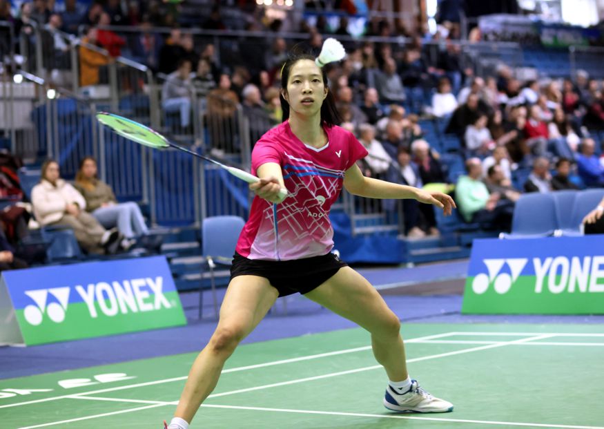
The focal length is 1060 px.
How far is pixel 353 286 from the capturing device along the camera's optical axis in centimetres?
539

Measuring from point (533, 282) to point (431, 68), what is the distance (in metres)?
12.7

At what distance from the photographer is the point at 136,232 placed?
13375 mm

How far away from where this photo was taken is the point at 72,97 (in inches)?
575

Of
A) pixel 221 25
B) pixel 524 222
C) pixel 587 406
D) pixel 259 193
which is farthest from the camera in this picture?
pixel 221 25

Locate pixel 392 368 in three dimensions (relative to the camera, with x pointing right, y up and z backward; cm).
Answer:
(48, -82, -569)

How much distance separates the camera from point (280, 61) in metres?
18.7

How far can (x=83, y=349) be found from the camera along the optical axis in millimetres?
9547

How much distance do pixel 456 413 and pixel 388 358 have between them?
501mm

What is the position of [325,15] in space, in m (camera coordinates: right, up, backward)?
(0.51, 4.29, -22.91)

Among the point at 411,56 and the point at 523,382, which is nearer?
the point at 523,382

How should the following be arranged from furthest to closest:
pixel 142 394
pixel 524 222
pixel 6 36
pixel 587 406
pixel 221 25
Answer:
pixel 221 25
pixel 6 36
pixel 524 222
pixel 142 394
pixel 587 406

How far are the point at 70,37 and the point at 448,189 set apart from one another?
640cm

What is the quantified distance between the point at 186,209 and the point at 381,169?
3.33 m

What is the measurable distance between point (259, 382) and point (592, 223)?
4.73m

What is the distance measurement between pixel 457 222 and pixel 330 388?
11.2m

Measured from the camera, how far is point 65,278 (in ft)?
33.2

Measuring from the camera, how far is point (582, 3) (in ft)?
105

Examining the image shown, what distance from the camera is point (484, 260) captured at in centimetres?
1082

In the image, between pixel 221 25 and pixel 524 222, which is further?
pixel 221 25

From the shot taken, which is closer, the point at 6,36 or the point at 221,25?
the point at 6,36

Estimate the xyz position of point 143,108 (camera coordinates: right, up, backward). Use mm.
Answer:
(-2379, 1593, -15922)

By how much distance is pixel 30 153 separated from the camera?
14.8m
